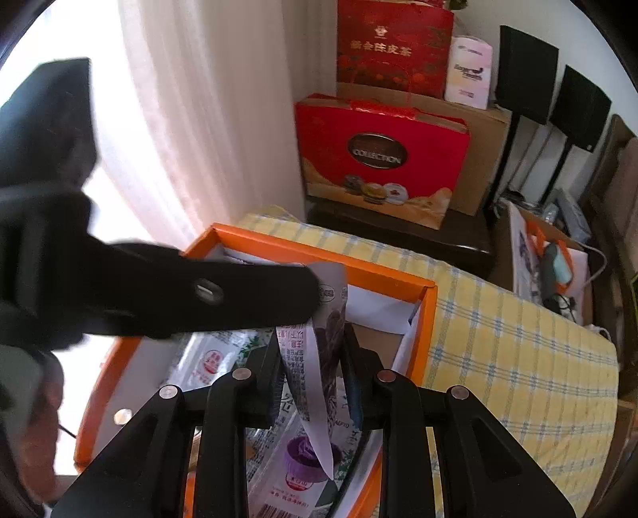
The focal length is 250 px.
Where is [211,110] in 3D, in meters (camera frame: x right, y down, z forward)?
(-0.126, -0.190, 0.241)

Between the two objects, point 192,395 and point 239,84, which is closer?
point 192,395

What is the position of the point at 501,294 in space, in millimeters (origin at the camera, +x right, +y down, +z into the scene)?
(201, 32, 203)

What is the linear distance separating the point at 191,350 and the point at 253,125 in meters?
0.292

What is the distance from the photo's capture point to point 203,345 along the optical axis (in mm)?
161

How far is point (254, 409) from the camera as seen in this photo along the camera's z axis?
67mm

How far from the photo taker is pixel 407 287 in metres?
0.140

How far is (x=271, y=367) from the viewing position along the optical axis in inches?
3.33

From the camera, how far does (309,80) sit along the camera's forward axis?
418 mm

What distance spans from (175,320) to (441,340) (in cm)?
20.9

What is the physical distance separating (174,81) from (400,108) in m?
0.390

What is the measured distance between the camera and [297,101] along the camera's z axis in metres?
0.417

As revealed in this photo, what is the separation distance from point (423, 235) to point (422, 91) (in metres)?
0.317

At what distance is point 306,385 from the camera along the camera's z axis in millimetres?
80

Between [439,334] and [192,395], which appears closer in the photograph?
[192,395]

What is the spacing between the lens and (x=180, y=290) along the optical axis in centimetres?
4.6

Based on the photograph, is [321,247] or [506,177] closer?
[321,247]

